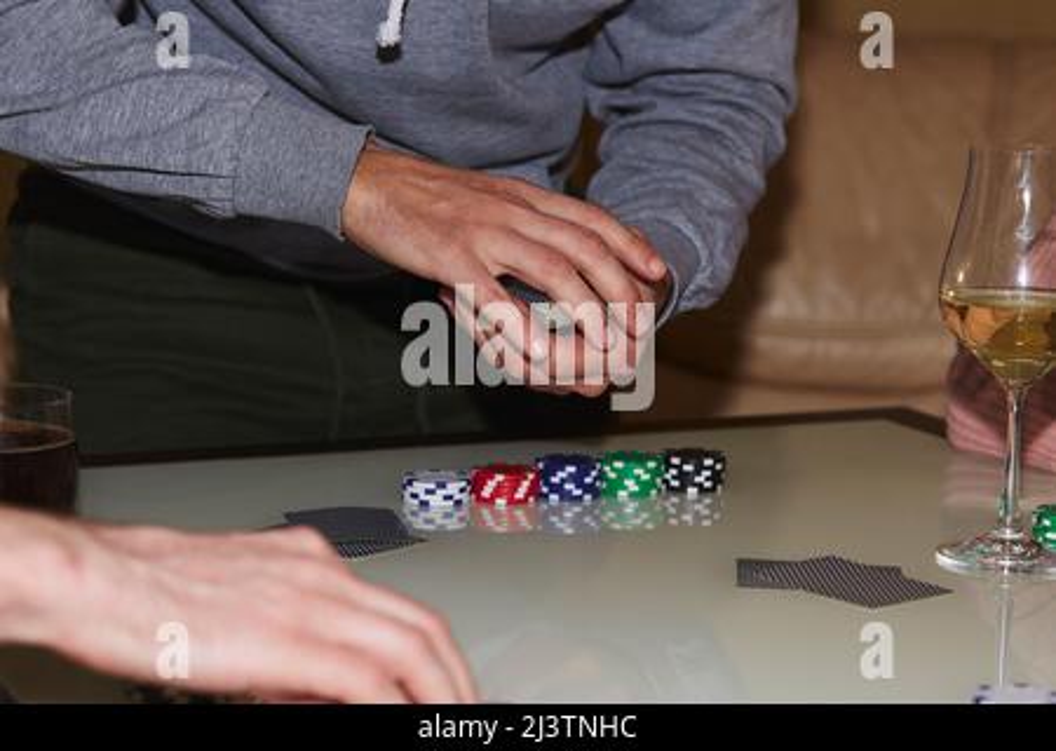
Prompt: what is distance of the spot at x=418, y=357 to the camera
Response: 6.6ft

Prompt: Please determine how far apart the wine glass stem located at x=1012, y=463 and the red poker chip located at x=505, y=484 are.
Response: 1.0ft

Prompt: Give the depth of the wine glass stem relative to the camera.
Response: 5.0ft

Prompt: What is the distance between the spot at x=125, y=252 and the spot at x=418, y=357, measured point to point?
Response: 0.8ft

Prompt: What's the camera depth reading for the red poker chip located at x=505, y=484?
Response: 5.3ft

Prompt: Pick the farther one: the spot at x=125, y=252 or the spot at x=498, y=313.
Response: The spot at x=125, y=252

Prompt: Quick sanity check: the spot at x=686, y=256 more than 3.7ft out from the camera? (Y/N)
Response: Y

